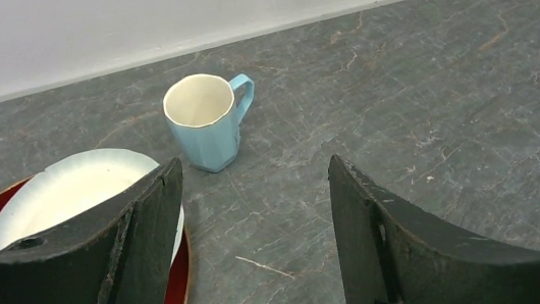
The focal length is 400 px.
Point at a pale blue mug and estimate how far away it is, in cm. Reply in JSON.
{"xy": [201, 129], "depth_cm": 43.3}
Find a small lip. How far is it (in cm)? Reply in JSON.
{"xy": [201, 76], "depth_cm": 47.8}
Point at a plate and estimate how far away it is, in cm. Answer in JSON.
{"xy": [90, 176], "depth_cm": 46.7}
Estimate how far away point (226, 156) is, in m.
0.496
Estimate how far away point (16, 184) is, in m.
0.502
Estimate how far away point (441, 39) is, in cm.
66.2
